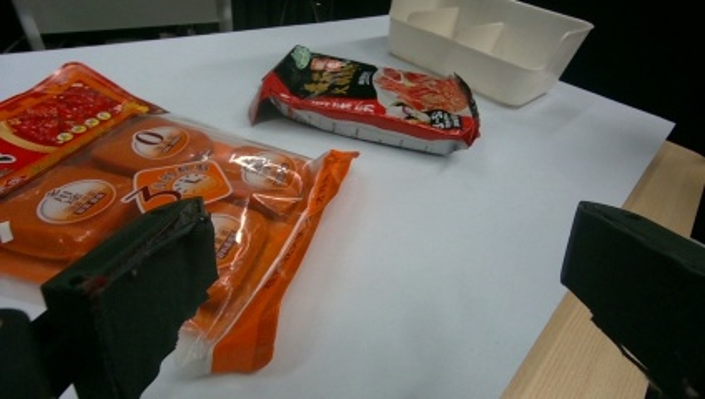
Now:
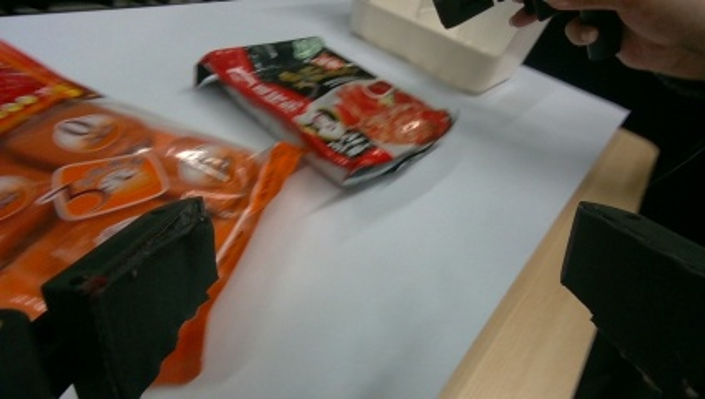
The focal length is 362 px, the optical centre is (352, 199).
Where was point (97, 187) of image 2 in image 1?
[170, 189]
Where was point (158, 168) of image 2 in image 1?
[223, 173]
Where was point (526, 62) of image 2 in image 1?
[563, 78]
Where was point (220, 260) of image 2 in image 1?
[281, 259]
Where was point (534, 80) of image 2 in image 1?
[573, 94]
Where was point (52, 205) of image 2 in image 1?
[133, 204]
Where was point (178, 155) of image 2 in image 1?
[240, 161]
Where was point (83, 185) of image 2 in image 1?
[158, 187]
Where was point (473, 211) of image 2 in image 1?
[521, 219]
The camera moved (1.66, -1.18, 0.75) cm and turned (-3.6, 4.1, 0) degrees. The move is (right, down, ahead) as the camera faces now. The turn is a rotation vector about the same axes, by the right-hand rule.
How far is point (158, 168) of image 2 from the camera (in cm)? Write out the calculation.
Same point in image 1: (223, 173)
Lens distortion: small
With the camera's turn undone = (223, 173) rotated by (3.6, -4.1, 0) degrees = (192, 149)
Parallax in x = 192 - 158 = 34 px
Pixels from centre = 192 - 352 = -160 px
Depth = (focal length · move right - pixels from centre · move ahead) / parallax = (362 · 1.66 - (-160) · 0.75) / 34 = (600.92 - (-120)) / 34 = 720.92 / 34 = 21.2 cm
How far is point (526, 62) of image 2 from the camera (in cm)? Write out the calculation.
Same point in image 1: (563, 78)
Lens distortion: small
With the camera's turn undone = (563, 78) rotated by (3.6, -4.1, 0) degrees = (534, 57)
Parallax in x = 534 - 526 = 8 px, too small to triangulate
Depth by eye ≈ 58.4 cm
